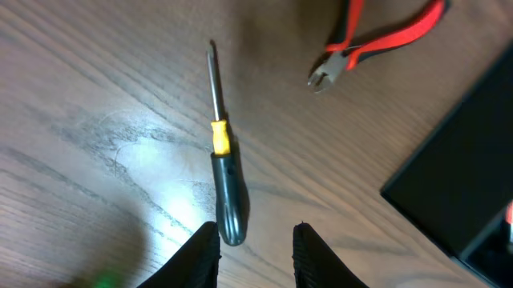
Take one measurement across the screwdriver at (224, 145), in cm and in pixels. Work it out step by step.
Physical size ≈ 14.2 cm
Edges: (216, 50), (233, 244)
Apparent size = sqrt((233 - 216)^2 + (244 - 50)^2) = 195 px
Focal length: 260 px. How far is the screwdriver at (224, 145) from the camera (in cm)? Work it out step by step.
Distance from the camera = focal length * physical size / apparent size = 260 * 14.2 / 195 = 18.9 cm
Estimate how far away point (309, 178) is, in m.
0.211
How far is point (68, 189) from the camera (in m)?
0.189
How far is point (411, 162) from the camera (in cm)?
21.5
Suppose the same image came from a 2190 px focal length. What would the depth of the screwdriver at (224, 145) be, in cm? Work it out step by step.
Distance from the camera = focal length * physical size / apparent size = 2190 * 14.2 / 195 = 159.5 cm
